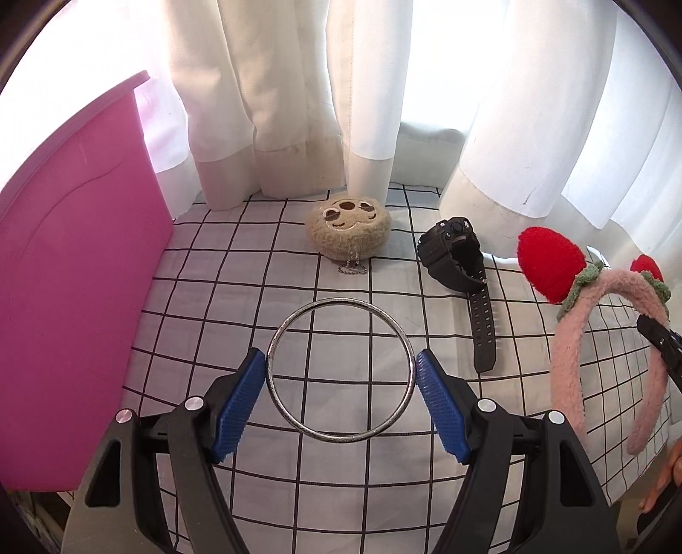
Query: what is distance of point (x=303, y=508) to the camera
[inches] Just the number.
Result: 5.2
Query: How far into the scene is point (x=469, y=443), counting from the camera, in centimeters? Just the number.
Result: 6.0
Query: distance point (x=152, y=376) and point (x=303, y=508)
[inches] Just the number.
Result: 6.4
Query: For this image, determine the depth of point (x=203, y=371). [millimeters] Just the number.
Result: 182
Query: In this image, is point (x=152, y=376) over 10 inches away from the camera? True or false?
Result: False.
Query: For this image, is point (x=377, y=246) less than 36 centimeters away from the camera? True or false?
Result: True.
